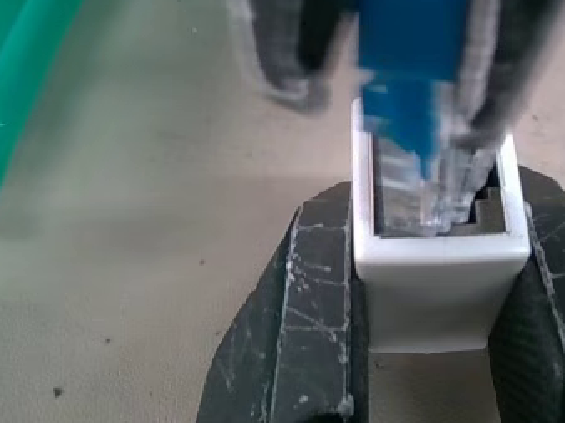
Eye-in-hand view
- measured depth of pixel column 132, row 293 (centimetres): 10.0
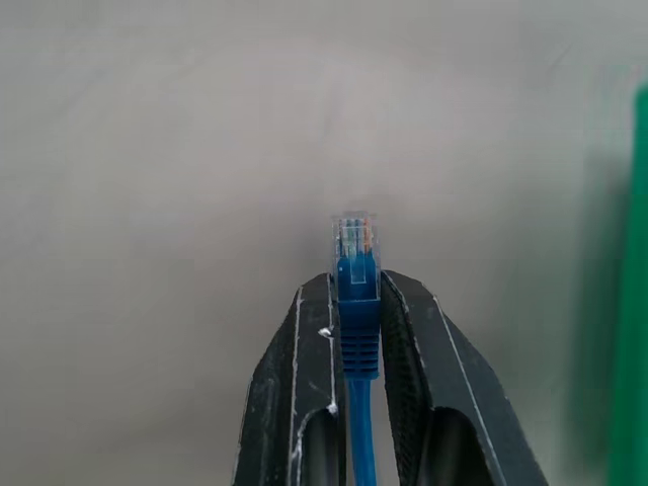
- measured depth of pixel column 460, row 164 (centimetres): 11.5
